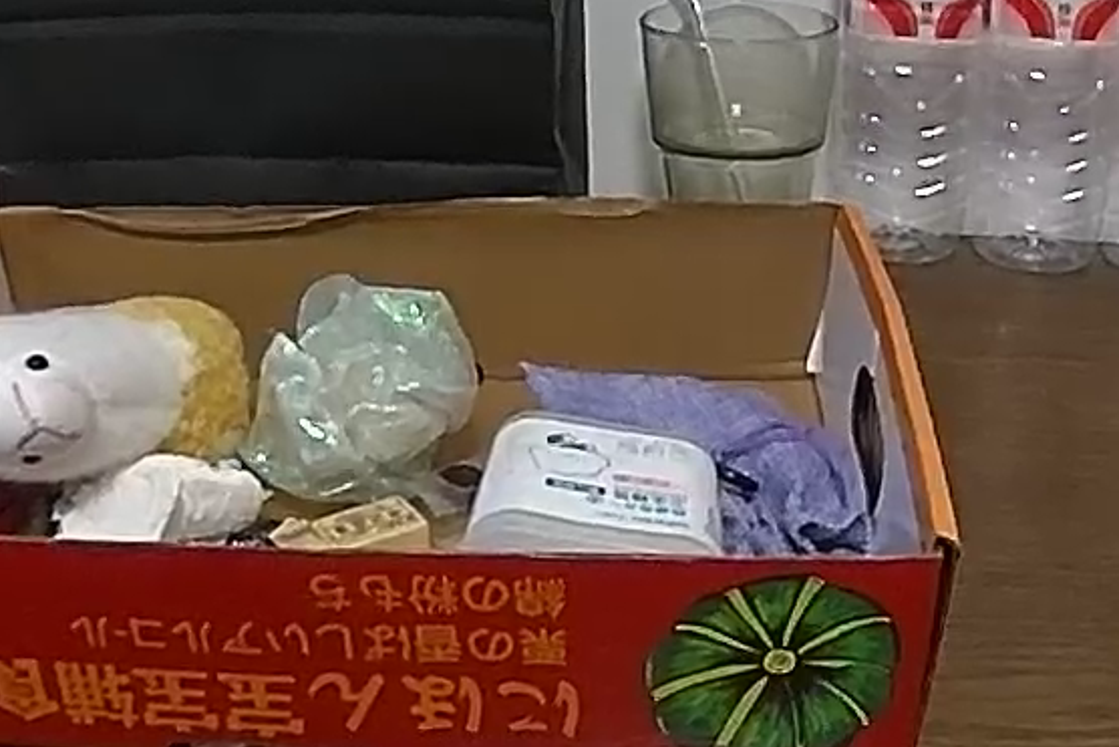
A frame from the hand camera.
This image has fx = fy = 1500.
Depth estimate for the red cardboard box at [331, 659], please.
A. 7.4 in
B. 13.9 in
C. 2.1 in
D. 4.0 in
B
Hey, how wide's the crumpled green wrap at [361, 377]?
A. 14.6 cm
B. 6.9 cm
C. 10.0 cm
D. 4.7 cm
B
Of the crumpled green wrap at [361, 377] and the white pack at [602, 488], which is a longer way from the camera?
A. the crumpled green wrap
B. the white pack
A
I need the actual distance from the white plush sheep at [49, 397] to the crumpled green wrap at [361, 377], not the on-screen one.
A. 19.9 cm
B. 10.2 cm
B
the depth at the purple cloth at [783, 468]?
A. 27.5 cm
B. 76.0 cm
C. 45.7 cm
C
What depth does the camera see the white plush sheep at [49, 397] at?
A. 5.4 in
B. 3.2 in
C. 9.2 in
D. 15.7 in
D
